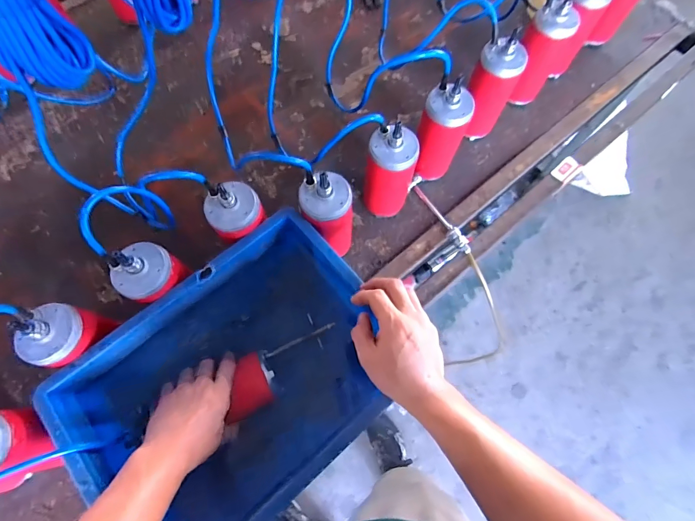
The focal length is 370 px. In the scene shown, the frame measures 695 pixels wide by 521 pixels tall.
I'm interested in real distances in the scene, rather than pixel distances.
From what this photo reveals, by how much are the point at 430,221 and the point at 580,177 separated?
125.2 centimetres

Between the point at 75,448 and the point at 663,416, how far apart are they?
1677 mm

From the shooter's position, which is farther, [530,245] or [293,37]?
[530,245]

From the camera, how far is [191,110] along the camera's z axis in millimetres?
752

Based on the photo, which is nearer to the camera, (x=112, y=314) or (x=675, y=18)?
(x=112, y=314)

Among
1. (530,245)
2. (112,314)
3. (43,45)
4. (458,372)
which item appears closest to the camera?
(43,45)

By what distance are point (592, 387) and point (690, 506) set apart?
1.378ft

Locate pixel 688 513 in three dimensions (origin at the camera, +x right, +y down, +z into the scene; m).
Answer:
(1.084, 0.803, 1.161)

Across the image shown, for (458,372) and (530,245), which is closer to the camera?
(458,372)

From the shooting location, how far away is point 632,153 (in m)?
1.466

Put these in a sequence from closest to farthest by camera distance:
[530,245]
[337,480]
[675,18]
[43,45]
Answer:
[43,45] → [675,18] → [337,480] → [530,245]

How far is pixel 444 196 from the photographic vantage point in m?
0.696

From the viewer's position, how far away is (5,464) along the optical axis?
0.410 meters

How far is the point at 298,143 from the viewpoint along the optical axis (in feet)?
2.391

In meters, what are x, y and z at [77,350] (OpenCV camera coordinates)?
(-0.334, 0.111, 0.453)

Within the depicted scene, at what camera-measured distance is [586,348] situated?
1298 mm

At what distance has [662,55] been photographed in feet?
2.608

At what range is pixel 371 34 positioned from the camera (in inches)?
32.62

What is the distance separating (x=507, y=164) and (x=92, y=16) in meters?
0.981

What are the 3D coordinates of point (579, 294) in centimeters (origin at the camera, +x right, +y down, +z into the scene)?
(89.2, 13.1, 140.6)

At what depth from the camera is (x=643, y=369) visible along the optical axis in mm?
1309

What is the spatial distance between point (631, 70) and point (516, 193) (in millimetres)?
409

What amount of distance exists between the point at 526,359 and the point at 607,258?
20.36 inches
